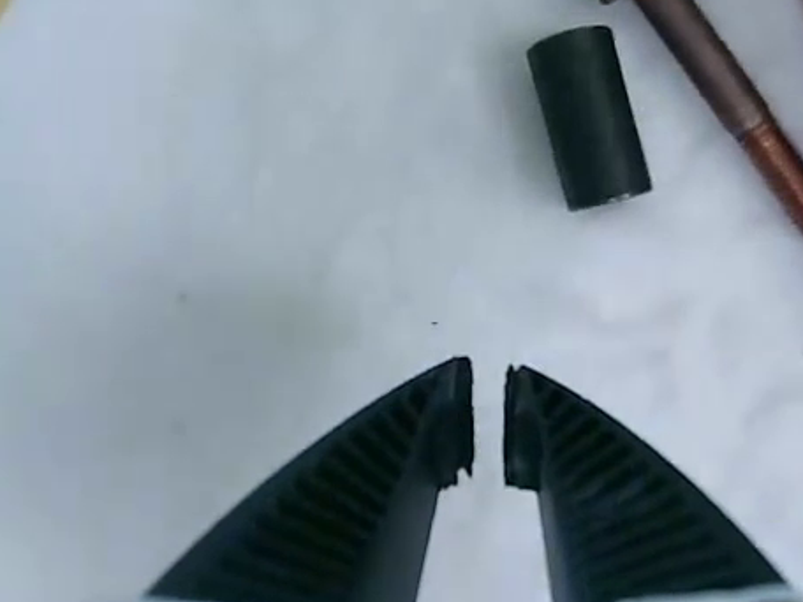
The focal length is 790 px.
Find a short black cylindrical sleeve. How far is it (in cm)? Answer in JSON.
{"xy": [589, 118], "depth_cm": 16.0}
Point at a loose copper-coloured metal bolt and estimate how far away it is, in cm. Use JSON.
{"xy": [729, 90], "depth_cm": 16.7}
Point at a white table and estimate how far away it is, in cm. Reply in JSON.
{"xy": [205, 196], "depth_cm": 17.0}
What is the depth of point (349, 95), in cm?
17.1
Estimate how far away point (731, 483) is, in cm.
17.3
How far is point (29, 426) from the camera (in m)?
0.171
